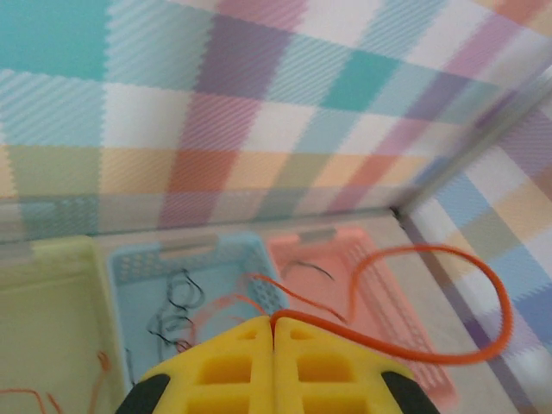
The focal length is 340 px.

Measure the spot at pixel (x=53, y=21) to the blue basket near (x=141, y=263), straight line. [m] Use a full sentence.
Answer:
The actual distance between the spot at pixel (x=53, y=21) and the blue basket near (x=141, y=263) is close to 0.277 m.
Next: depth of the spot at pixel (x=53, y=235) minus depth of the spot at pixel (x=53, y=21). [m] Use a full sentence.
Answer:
Taking the spot at pixel (x=53, y=21) as the reference, the spot at pixel (x=53, y=235) is farther away by 0.206 m.
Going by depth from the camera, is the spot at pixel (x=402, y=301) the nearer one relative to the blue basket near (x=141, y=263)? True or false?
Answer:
False.
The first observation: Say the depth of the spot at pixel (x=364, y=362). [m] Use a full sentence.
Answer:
The camera is separated from the spot at pixel (x=364, y=362) by 0.066 m.
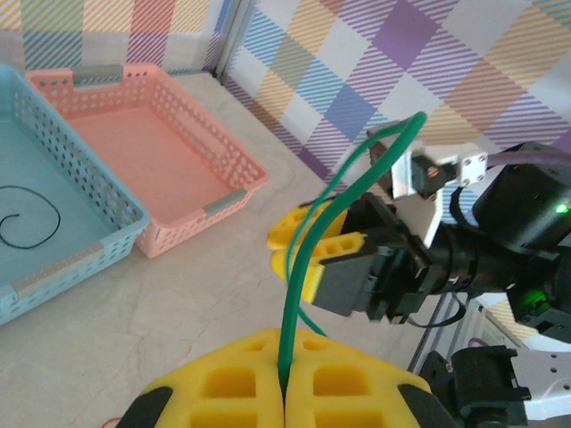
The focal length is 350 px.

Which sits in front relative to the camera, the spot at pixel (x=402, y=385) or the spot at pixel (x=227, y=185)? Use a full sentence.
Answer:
Comparing the spot at pixel (x=402, y=385) and the spot at pixel (x=227, y=185), the smaller distance from the camera belongs to the spot at pixel (x=402, y=385).
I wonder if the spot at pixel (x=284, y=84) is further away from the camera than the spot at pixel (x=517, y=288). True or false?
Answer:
True.
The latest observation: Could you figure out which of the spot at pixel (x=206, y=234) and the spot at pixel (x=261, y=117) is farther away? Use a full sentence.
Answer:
Between the spot at pixel (x=206, y=234) and the spot at pixel (x=261, y=117), the more distant from the lens is the spot at pixel (x=261, y=117).
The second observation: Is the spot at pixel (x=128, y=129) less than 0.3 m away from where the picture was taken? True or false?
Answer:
False.
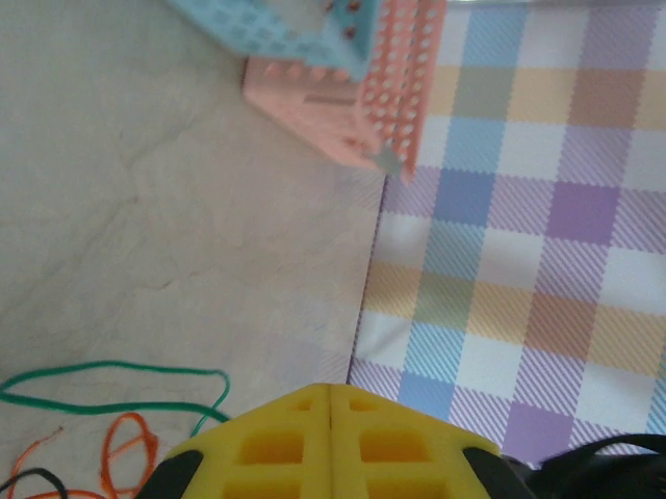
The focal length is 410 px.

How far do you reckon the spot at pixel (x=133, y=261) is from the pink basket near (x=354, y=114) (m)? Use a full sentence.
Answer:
The straight-line distance between the spot at pixel (x=133, y=261) and the pink basket near (x=354, y=114) is 0.141 m.
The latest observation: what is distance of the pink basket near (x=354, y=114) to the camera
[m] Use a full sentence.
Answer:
In camera coordinates, the pink basket near (x=354, y=114) has a depth of 0.228 m.
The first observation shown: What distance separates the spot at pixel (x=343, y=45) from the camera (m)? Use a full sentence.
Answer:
Measured from the camera, the spot at pixel (x=343, y=45) is 0.389 m away.
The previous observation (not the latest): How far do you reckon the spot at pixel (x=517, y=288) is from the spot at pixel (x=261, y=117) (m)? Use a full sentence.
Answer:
Measured in 3D, the distance from the spot at pixel (x=517, y=288) to the spot at pixel (x=261, y=117) is 0.707 m.
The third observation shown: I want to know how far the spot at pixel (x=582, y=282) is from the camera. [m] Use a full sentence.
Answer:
The distance from the camera to the spot at pixel (x=582, y=282) is 0.614 m.
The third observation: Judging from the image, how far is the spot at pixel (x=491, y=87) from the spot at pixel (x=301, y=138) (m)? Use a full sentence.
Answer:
distance from the spot at pixel (x=491, y=87) to the spot at pixel (x=301, y=138) is roughly 0.466 m
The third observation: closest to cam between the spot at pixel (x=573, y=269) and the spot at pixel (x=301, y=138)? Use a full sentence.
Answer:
Comparing how far the spot at pixel (x=573, y=269) and the spot at pixel (x=301, y=138) are from the camera, the nearer is the spot at pixel (x=301, y=138).
